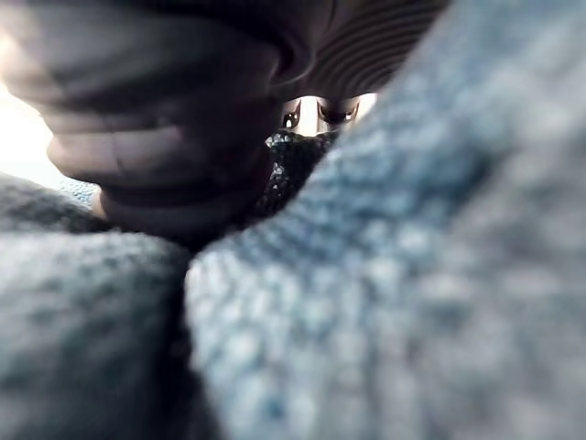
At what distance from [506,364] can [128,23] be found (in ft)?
0.185

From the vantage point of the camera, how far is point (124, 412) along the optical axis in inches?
1.01

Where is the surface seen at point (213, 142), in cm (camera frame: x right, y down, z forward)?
(-1.3, -1.6, 5.1)

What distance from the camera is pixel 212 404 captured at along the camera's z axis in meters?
0.028

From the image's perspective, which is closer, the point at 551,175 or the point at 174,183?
the point at 551,175

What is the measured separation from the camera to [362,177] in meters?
0.033

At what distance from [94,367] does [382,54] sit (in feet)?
0.302

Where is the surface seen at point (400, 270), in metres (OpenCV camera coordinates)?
(0.012, 0.004, 0.028)

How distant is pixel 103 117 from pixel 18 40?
1.3 cm

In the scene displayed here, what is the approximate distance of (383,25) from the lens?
7.2cm

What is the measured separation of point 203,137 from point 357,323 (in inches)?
1.56

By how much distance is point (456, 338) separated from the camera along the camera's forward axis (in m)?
0.025

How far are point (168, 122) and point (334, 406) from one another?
4.7 centimetres

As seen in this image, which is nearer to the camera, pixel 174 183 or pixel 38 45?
pixel 38 45

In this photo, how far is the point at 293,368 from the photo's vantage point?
29 millimetres

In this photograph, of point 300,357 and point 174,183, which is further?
point 174,183

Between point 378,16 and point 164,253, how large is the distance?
0.253 feet

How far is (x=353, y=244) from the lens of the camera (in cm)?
3.2

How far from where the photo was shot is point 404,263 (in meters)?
0.028

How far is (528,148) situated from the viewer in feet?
0.079

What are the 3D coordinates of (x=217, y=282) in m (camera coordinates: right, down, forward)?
(-0.009, 0.007, 0.038)
